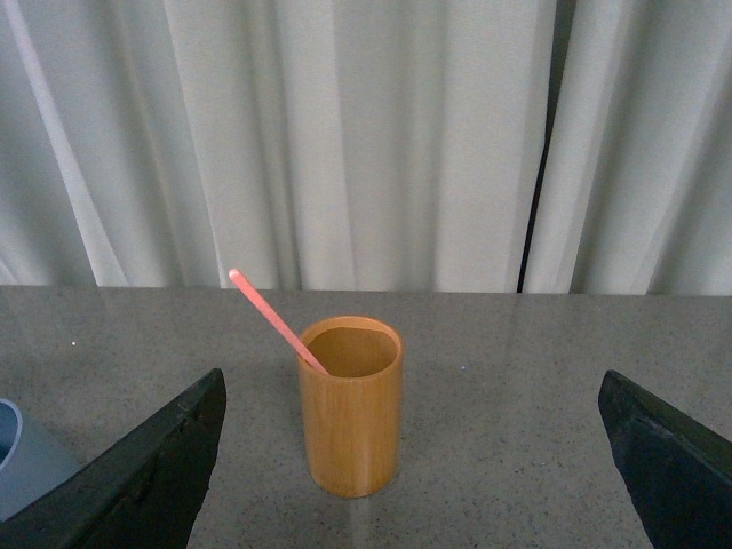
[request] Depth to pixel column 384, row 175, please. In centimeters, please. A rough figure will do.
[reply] 57 centimeters
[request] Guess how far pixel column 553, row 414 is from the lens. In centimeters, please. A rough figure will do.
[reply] 45 centimeters
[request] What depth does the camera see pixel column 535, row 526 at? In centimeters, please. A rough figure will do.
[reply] 35 centimeters
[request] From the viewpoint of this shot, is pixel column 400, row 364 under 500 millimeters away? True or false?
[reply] True
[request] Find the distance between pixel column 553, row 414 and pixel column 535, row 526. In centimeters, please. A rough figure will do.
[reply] 13 centimeters
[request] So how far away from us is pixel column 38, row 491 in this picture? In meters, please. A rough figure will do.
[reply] 0.31 meters
